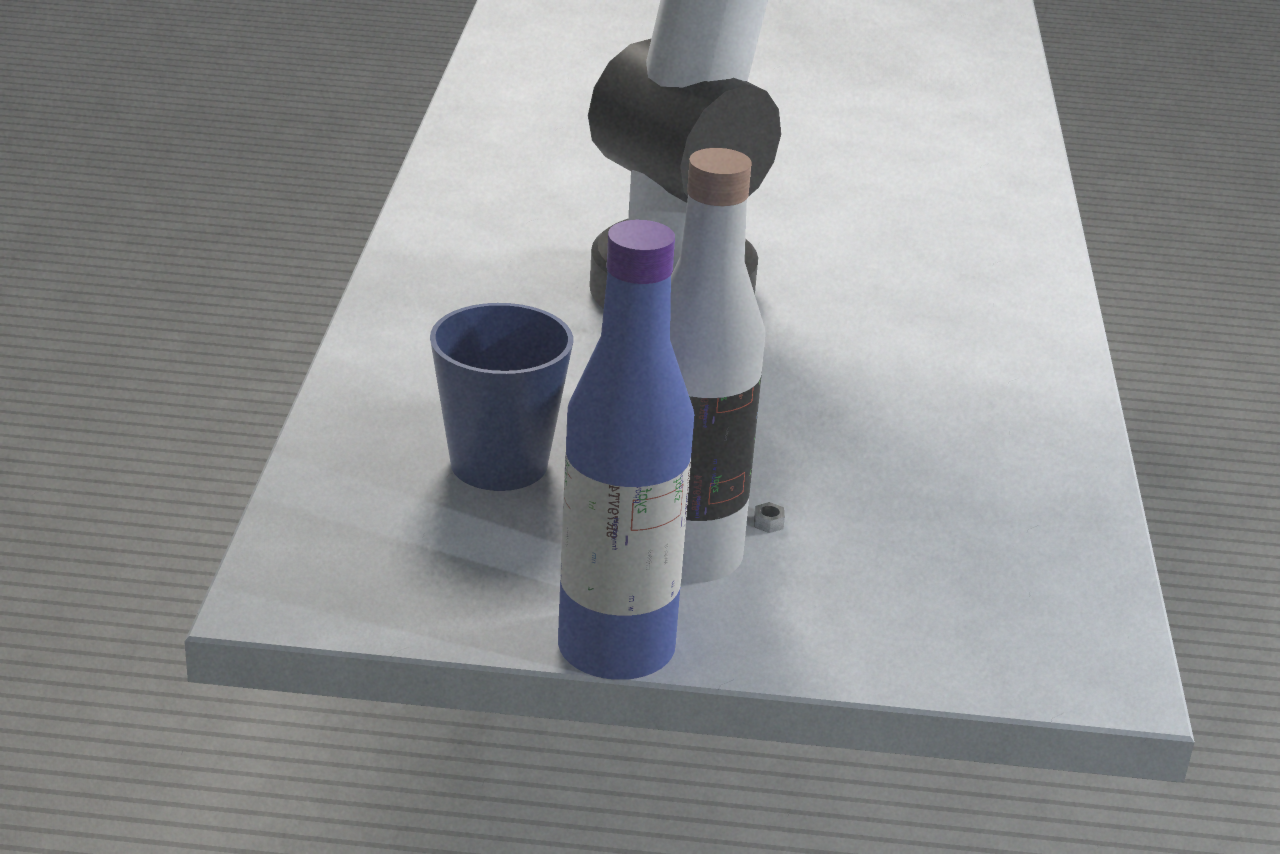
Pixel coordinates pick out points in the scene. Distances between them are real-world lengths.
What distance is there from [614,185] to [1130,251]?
1622 mm

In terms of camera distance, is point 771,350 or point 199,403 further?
point 199,403

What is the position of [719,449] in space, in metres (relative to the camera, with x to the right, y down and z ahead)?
(0.041, 0.011, 1.031)

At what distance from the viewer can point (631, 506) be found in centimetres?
94.7

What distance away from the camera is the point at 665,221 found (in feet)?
4.211

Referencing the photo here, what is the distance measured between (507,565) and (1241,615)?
1.335 m

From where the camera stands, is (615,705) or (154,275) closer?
(615,705)

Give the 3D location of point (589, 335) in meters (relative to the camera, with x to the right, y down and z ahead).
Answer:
(-0.032, -0.059, 1.294)

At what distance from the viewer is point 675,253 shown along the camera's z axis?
4.246 ft

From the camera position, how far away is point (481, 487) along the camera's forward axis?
1138 mm

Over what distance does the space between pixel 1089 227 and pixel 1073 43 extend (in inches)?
29.96

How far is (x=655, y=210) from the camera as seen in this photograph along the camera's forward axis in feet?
4.208

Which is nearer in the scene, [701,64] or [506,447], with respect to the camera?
[506,447]

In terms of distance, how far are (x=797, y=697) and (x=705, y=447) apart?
13.4 centimetres

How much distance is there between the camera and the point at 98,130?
3.091 metres

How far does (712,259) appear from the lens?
0.988 metres

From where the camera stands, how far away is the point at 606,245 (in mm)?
1325
